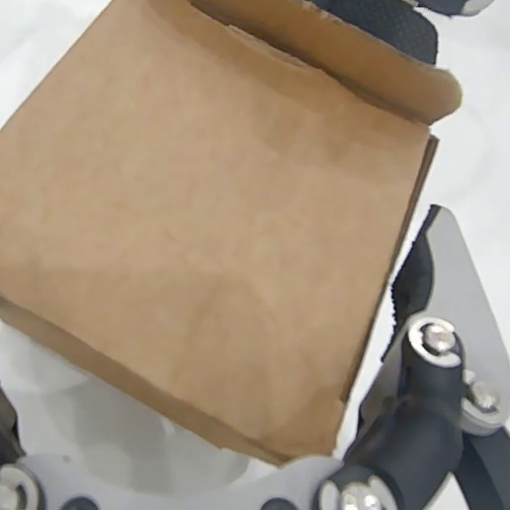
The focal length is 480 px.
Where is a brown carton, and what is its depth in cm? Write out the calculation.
Pixel: (190, 213)
Endpoints: (29, 97), (384, 286)
Apparent span = sqrt((384 - 29)^2 + (286 - 97)^2) = 402 px
True span: about 8.2 cm
Distance from the camera = focal length * true span / apparent span = 480 * 8.2 / 402 = 9.8 cm
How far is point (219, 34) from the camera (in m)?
0.114
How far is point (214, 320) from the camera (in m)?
0.088
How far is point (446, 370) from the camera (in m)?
0.079
